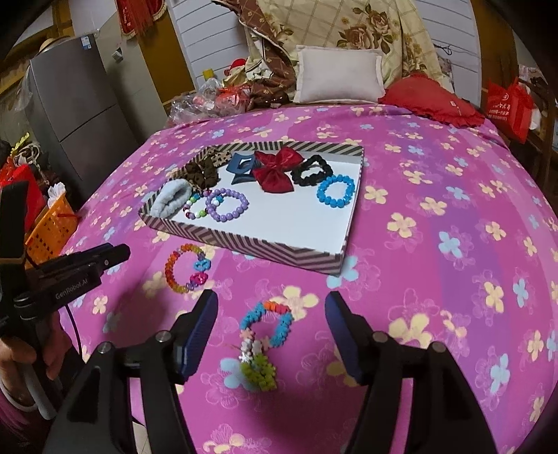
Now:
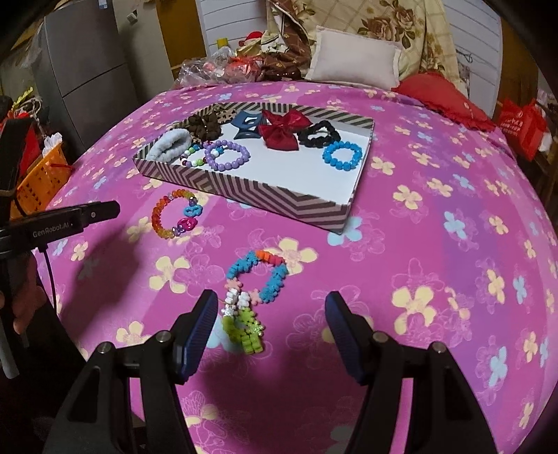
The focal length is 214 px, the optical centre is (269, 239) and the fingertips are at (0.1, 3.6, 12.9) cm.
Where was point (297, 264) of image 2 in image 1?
[301, 310]
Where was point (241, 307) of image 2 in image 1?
[255, 353]
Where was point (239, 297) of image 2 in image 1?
[252, 345]
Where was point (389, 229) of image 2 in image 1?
[384, 263]
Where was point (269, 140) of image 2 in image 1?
[265, 184]
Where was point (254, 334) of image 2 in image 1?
[268, 375]
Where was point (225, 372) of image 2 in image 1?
[247, 407]
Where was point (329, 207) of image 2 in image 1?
[324, 257]
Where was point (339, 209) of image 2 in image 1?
[333, 258]
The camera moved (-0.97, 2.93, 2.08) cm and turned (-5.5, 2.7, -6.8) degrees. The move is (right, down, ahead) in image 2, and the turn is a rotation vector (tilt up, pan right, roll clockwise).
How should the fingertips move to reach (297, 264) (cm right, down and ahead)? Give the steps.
Same point in image 1: (301, 310)
Lens distortion: too large to triangulate
Depth by eye ≈ 17.6 cm
Right of the camera = (x - centre x) * depth / focal length = (297 - 269) * 17.6 / 214 = 2.3 cm
Down from the camera = (y - centre y) * depth / focal length = (264 - 239) * 17.6 / 214 = 2.1 cm
From the fingertips = (right, down, depth) - fingertips = (2.3, 2.1, 17.6) - (0.1, 3.6, 12.9) = (2.2, -1.5, 4.7) cm
Between the fingers? no
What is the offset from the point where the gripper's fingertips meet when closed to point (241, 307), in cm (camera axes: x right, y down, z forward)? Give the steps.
Same point in image 1: (255, 353)
Lens distortion: too large to triangulate
Depth by eye ≈ 15.1 cm
Right of the camera ≈ -2.1 cm
Down from the camera ≈ 5.1 cm
From the fingertips = (right, down, depth) - fingertips = (-2.1, 5.1, 15.1) - (0.1, 3.6, 12.9) = (-2.2, 1.5, 2.2) cm
Between the fingers? no
